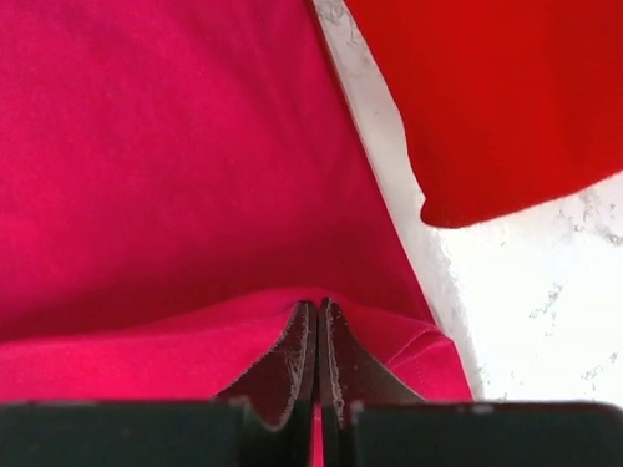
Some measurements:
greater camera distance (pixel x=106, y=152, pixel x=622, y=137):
Pixel x=106, y=152
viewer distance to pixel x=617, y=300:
177 mm
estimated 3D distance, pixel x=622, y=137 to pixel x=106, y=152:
172 mm
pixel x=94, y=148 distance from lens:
192 mm
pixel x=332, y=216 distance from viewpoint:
183 mm
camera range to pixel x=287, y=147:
181 mm
